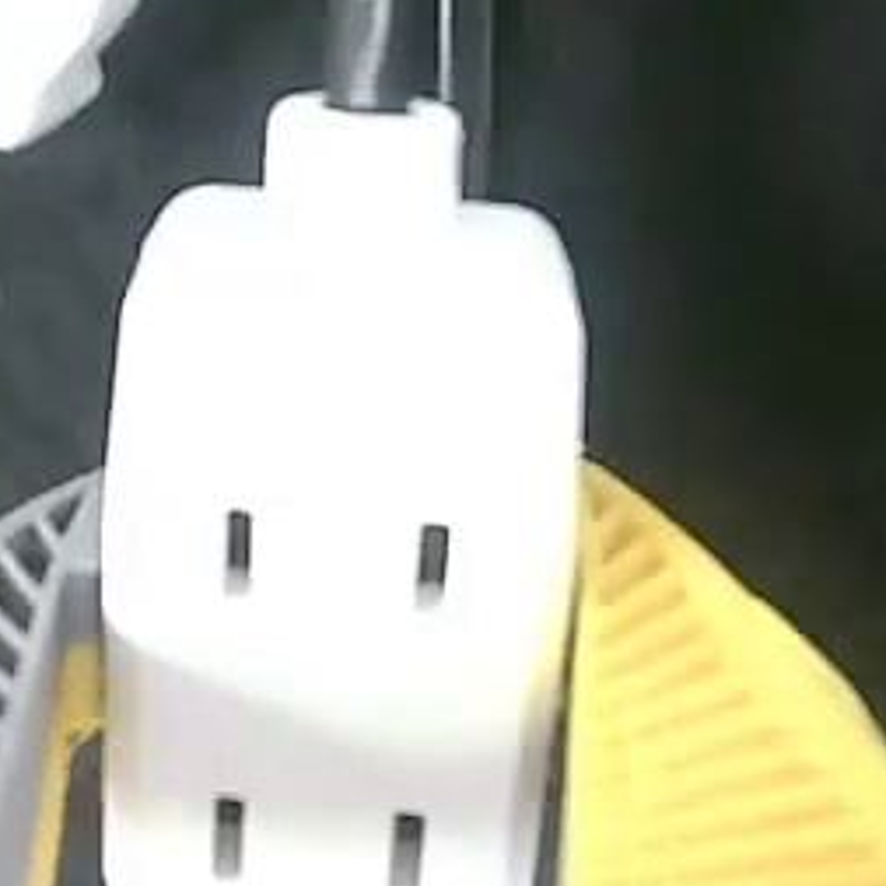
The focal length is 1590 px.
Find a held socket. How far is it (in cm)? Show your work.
Location: (348, 474)
Edge pixels: (102, 496), (573, 537)
Apparent span = √((573 - 102)² + (537 - 496)²) = 473 px
Physical span ≈ 3.1 cm
Distance = focal length × physical span / apparent span = 1590 × 3.1 / 473 = 10.4 cm
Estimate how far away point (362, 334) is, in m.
0.102
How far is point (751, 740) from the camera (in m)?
0.092
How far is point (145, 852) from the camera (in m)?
0.112
